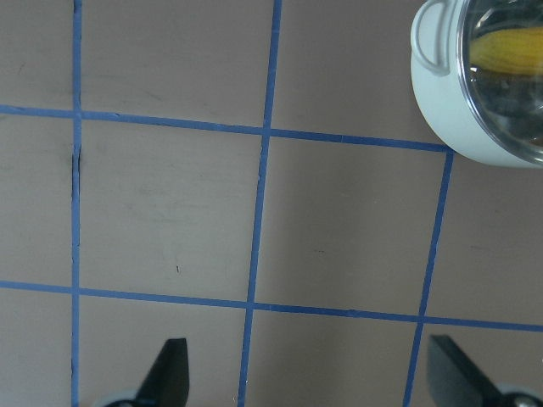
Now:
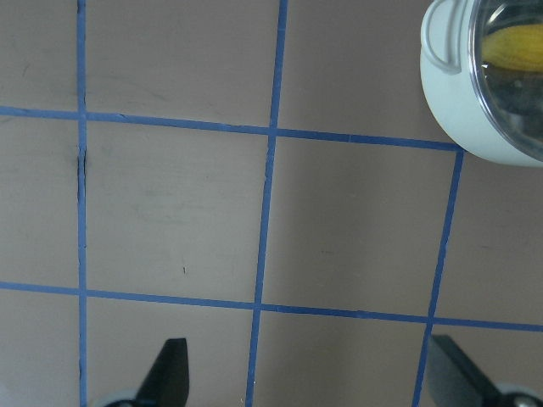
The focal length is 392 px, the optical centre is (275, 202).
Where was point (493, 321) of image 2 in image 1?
[482, 320]
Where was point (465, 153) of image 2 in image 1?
[454, 154]
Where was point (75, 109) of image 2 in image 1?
[70, 108]
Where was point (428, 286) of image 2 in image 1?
[418, 285]
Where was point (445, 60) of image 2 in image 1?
[434, 62]
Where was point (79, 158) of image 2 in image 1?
[73, 156]
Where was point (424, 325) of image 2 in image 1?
[415, 324]
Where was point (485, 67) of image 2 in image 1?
[474, 70]
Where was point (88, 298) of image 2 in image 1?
[81, 297]
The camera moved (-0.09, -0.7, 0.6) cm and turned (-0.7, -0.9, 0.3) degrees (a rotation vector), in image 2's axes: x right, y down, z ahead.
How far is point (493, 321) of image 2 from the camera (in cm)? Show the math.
Match in image 1: (482, 320)
Lens distortion: small
With the camera's turn undone = (482, 320) rotated by (0.7, 0.9, -0.3) degrees = (490, 315)
Shift in y = 315 - 321 = -6 px, too small to triangulate
Depth ≈ 54.2 cm
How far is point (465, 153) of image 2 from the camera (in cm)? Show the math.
Match in image 1: (454, 154)
Lens distortion: small
With the camera's turn undone = (454, 154) rotated by (0.7, 0.9, -0.3) degrees = (462, 148)
Shift in y = 148 - 153 = -5 px, too small to triangulate
Depth ≈ 49.8 cm
